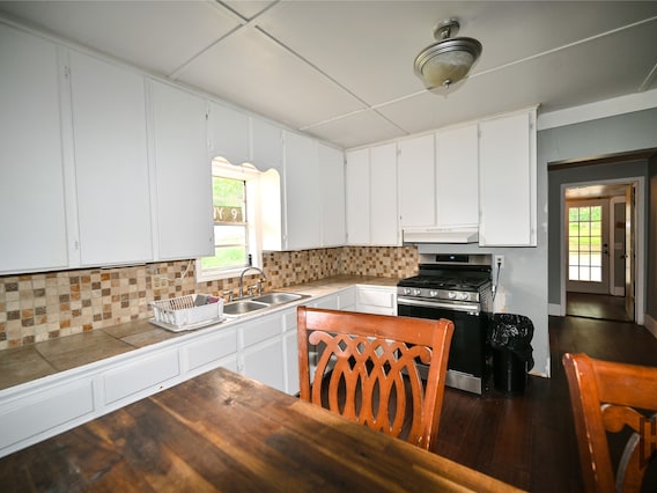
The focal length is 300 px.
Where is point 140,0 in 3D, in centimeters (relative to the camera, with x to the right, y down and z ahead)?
(-81, -107, 135)

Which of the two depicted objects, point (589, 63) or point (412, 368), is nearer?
point (412, 368)

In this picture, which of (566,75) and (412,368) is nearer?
(412,368)

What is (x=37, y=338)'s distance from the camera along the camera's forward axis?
1699mm

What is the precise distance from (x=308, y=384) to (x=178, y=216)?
1.50 m

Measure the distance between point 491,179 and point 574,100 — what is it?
84 centimetres

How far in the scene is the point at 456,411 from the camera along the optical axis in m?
2.31

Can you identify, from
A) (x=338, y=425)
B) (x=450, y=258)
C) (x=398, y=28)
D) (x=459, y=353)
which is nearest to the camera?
(x=338, y=425)

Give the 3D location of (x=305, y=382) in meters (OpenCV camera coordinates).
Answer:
(-0.08, 0.52, 1.17)

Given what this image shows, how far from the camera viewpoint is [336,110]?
8.40ft

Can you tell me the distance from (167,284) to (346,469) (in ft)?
6.59

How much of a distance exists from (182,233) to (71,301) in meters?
0.71

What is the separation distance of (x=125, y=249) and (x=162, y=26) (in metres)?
1.20

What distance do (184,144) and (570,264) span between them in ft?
26.4

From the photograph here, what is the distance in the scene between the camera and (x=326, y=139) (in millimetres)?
3334

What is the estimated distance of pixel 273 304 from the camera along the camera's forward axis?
2.43 meters

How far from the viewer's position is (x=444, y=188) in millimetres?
3003

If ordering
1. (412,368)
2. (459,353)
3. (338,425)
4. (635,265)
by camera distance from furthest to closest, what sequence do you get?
(635,265) → (459,353) → (412,368) → (338,425)

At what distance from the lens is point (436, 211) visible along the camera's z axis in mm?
3071

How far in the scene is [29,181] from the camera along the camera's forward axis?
151 centimetres

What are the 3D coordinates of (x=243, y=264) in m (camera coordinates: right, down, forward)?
(-0.81, 0.17, 2.94)

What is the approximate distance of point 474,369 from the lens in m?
2.51

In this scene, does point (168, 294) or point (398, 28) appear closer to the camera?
point (398, 28)
